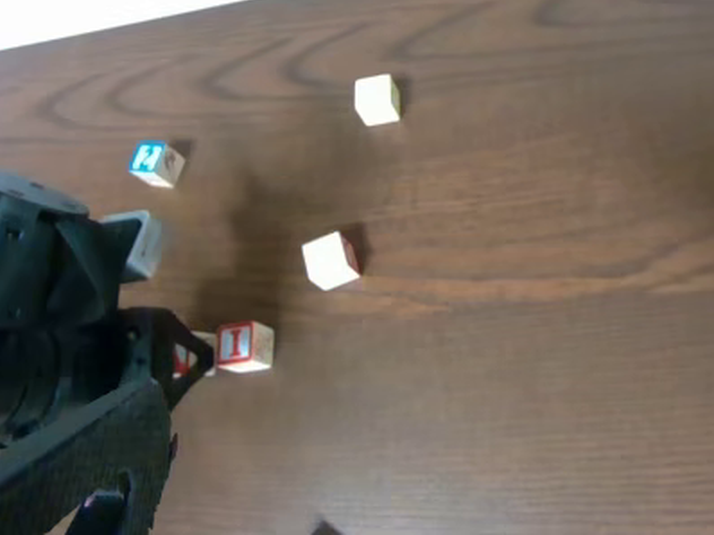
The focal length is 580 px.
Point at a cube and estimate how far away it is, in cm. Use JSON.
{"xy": [155, 164], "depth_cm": 50.9}
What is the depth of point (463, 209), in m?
0.457
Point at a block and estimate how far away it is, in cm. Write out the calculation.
Position in the image: (330, 259)
Edge pixels: (320, 237), (339, 284)
Apparent size = √((339 - 320)² + (284 - 237)²) = 51 px
Physical size ≈ 3.8 cm
Depth = focal length × physical size / apparent size = 580 × 3.8 / 51 = 43.2 cm
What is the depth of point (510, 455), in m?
0.378
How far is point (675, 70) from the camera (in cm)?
46.5
